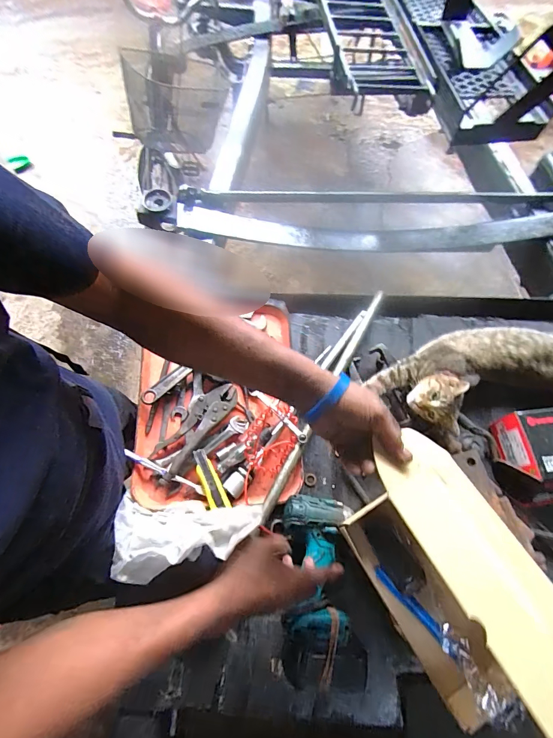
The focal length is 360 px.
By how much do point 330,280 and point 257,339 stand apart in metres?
1.35

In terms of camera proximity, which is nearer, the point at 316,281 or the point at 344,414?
the point at 344,414

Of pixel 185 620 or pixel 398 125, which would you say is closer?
pixel 185 620

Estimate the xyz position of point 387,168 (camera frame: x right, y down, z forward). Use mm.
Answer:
(616, -1110, 1969)

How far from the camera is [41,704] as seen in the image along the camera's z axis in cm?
29.1

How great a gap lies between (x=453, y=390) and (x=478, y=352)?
144 millimetres

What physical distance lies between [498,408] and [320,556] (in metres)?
0.47

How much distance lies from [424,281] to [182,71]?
3.995ft

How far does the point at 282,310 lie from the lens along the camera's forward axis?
0.77 metres

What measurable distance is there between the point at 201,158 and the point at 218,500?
72.64 inches

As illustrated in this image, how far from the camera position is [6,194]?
0.25m

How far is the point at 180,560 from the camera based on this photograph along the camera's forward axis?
0.52m

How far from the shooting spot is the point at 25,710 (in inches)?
11.21

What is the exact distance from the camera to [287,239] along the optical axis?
0.91m

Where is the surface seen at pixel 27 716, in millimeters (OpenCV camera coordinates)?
(-199, 277, 283)

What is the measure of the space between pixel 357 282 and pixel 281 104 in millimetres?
1431

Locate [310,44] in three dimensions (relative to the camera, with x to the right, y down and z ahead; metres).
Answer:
(0.177, -1.692, 1.853)

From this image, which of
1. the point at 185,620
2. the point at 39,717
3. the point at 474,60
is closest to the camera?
the point at 39,717

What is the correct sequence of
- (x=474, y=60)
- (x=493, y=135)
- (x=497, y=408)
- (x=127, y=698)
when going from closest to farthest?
1. (x=127, y=698)
2. (x=497, y=408)
3. (x=493, y=135)
4. (x=474, y=60)

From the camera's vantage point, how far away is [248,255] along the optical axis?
65.40 inches

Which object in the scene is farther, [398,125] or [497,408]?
[398,125]

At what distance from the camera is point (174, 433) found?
0.66 metres

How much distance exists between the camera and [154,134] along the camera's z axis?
1182 millimetres
